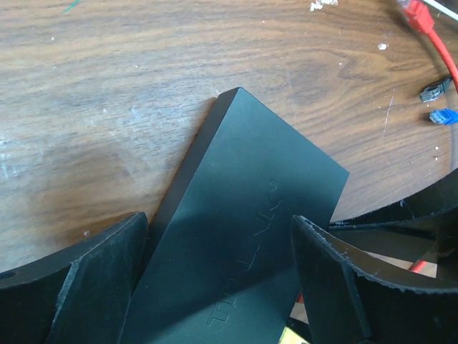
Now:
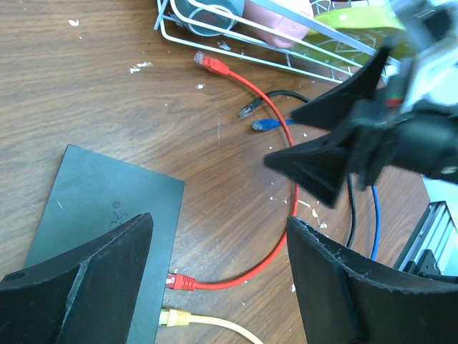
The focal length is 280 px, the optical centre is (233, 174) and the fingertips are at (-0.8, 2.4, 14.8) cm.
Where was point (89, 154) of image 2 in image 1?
[258, 106]
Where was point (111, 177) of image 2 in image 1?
[273, 145]
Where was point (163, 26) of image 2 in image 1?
out of view
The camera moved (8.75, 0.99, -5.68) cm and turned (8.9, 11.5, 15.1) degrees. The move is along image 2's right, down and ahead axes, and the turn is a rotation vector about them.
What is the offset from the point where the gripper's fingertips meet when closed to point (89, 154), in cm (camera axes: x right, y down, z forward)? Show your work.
Match in image 1: (258, 106)
Lens distortion: small
Without the rotation = (258, 106) rotated by (-8.9, -11.5, -15.1) degrees = (190, 153)
Disparity in x = 190 - 89 = 101 px
Pixels from centre = 190 - 233 = -43 px
Depth = (focal length * move right - pixels from centre * move ahead) / disparity = (280 * 8.75 - (-43) * (-5.68)) / 101 = (2450 - 244.24) / 101 = 2205.76 / 101 = 21.8 cm
Right of the camera = (x - centre x) * depth / focal length = (89 - 233) * 21.8 / 280 = -11.2 cm
Down from the camera = (y - centre y) * depth / focal length = (154 - 174) * 21.8 / 280 = -1.6 cm
From the fingertips = (right, down, depth) - fingertips = (-11.2, -1.6, 21.8) - (-0.8, 2.4, 14.8) = (-10.4, -4.0, 7.0) cm
Is that point where the fingertips would close? no
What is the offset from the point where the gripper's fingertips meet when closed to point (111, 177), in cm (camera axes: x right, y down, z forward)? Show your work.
Match in image 1: (273, 145)
Lens distortion: small
Without the rotation = (273, 145) rotated by (-8.9, -11.5, -15.1) degrees = (214, 186)
Disparity in x = 214 - 111 = 103 px
Pixels from centre = 214 - 233 = -19 px
Depth = (focal length * move right - pixels from centre * move ahead) / disparity = (280 * 8.75 - (-19) * (-5.68)) / 103 = (2450 - 107.92) / 103 = 2342.08 / 103 = 22.7 cm
Right of the camera = (x - centre x) * depth / focal length = (111 - 233) * 22.7 / 280 = -9.9 cm
Down from the camera = (y - centre y) * depth / focal length = (177 - 174) * 22.7 / 280 = 0.2 cm
From the fingertips = (right, down, depth) - fingertips = (-9.9, 0.2, 22.7) - (-0.8, 2.4, 14.8) = (-9.1, -2.2, 7.9) cm
Is that point where the fingertips would close? no
